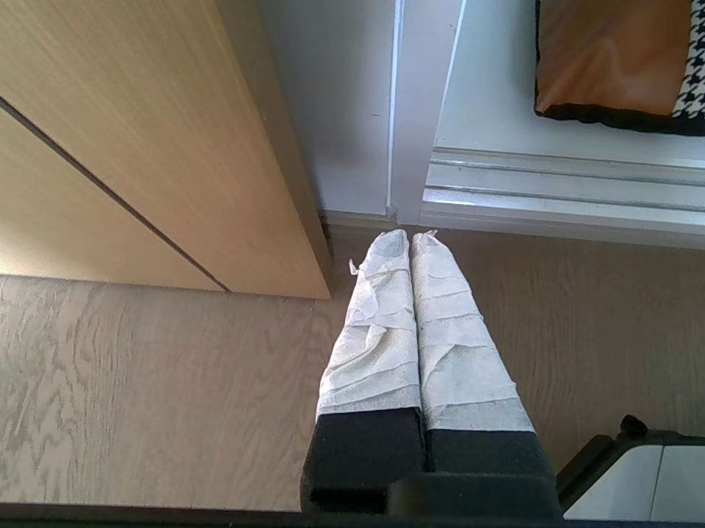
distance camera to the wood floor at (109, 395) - 67.6 cm
